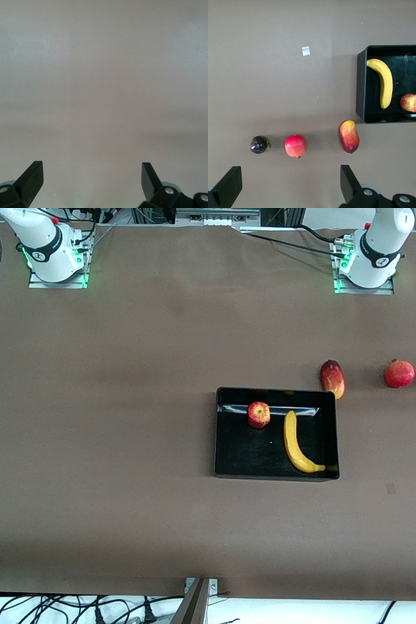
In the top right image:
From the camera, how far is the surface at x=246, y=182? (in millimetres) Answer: Approximately 645 mm.
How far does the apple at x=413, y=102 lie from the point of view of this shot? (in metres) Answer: 0.583 m.
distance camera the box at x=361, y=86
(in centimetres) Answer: It's about 56.7 cm away.
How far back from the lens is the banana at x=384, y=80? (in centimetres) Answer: It's 59.2 cm away.
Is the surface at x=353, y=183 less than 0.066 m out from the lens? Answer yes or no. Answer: No
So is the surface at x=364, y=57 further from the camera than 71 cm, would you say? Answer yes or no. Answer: No
